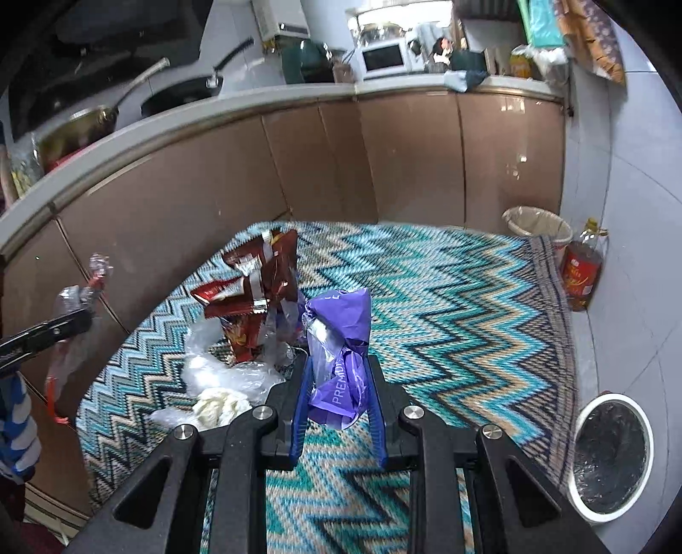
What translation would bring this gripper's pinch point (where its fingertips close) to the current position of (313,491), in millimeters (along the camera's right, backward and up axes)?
(-18, -21, -102)

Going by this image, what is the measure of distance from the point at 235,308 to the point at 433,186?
1.10m

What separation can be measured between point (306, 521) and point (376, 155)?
1.25 m

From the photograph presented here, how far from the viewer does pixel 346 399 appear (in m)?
0.10

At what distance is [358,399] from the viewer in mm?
97

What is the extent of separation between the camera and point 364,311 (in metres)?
0.12

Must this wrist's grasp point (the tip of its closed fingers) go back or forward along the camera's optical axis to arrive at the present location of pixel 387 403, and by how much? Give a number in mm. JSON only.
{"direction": "back", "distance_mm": 46}

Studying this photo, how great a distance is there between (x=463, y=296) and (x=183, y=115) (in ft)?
2.01

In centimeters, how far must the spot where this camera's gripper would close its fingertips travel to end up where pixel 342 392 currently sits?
3.2

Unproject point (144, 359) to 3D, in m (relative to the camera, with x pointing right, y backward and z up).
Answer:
(-0.277, -0.295, -0.089)

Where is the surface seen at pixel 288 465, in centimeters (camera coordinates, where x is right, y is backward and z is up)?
(-1.4, -6.3, -4.8)

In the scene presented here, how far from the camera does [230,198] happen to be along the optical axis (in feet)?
1.87

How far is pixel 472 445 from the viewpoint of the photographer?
0.06 metres

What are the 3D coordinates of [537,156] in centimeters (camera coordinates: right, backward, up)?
(78.8, -69.1, 55.3)

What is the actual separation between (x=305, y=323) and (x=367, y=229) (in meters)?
0.32

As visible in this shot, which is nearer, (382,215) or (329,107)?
(329,107)

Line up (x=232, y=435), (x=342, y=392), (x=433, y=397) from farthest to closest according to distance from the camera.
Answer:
(x=433, y=397)
(x=342, y=392)
(x=232, y=435)

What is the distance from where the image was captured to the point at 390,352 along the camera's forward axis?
234 mm

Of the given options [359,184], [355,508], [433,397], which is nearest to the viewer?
[355,508]

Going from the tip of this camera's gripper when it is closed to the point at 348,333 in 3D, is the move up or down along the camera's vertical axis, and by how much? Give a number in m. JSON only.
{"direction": "up", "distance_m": 0.021}

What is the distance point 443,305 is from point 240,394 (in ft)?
0.70

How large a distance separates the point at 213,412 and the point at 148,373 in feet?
0.63

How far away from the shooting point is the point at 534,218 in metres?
0.77

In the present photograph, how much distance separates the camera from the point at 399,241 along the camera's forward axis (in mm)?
370

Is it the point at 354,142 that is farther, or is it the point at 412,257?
the point at 354,142

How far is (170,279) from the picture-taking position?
18.81 inches

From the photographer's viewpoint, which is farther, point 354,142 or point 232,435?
point 354,142
